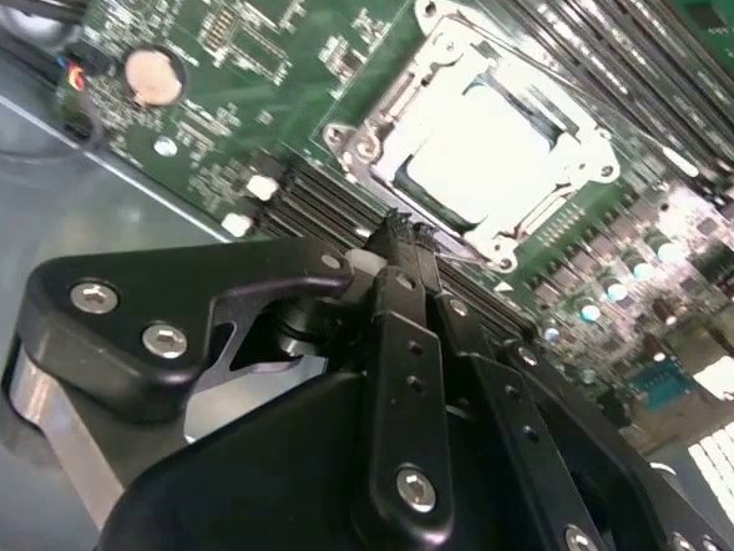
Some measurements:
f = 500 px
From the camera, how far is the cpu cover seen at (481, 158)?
~7.4 inches

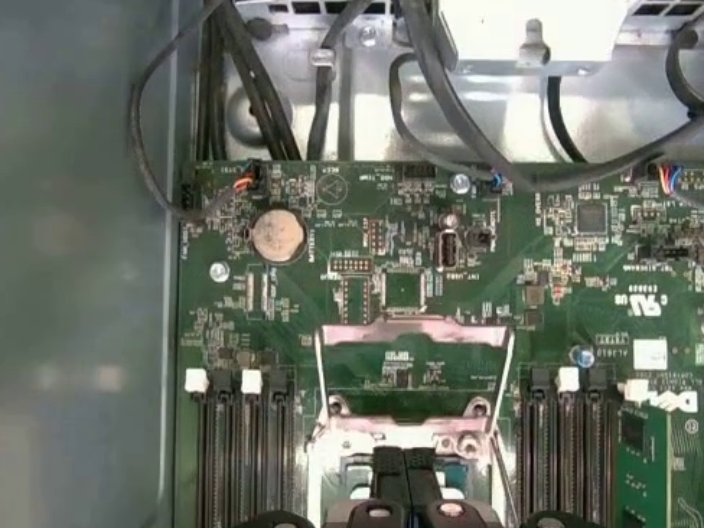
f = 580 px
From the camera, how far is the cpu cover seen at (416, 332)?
~8.6 inches

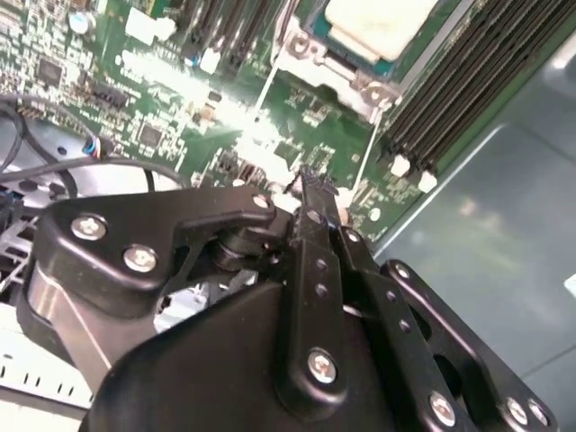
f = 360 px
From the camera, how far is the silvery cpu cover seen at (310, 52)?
~6.9 inches

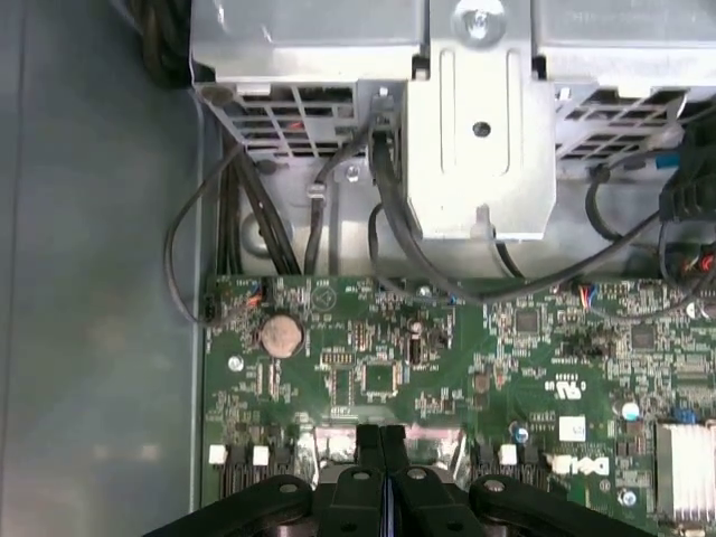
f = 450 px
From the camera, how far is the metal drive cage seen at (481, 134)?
~5.7 inches

